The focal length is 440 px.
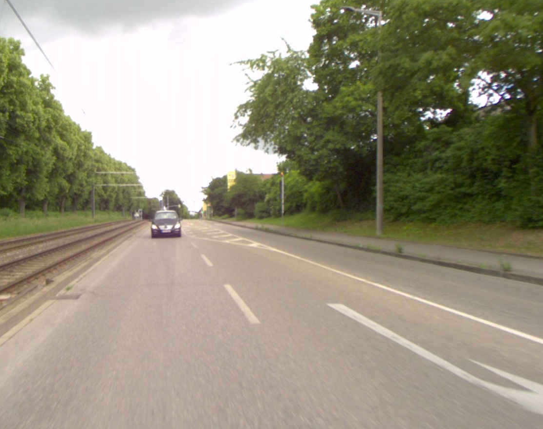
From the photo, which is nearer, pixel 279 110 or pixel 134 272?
pixel 134 272

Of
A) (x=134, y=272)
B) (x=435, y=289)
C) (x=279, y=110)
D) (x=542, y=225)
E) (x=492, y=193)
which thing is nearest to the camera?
(x=435, y=289)

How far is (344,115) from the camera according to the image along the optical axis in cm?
2568

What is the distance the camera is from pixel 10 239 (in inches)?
929

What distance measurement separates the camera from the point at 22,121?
94.6 ft

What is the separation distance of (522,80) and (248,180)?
4434 centimetres

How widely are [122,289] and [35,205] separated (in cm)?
4398

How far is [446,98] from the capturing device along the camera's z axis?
25309 mm

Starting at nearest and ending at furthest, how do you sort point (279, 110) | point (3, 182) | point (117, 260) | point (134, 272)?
1. point (134, 272)
2. point (117, 260)
3. point (279, 110)
4. point (3, 182)

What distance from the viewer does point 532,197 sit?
17.4m

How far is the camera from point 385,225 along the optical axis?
25444 millimetres

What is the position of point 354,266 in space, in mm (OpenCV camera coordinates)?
(2171, 1497, 13796)

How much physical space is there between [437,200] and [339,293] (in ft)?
47.7

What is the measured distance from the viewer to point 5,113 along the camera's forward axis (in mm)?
29138

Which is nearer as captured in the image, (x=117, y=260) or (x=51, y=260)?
(x=117, y=260)

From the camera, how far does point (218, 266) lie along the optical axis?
12555mm

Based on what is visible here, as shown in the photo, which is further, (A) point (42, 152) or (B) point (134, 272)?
(A) point (42, 152)

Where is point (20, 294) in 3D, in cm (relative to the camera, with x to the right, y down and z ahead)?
(-538, 173, 855)

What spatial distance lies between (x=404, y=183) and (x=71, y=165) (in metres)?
35.7

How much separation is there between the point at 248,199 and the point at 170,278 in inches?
1914

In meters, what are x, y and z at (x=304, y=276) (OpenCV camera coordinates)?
(0.63, 1.49, 11.06)

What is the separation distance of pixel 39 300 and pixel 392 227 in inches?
790

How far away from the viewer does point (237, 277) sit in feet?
35.1
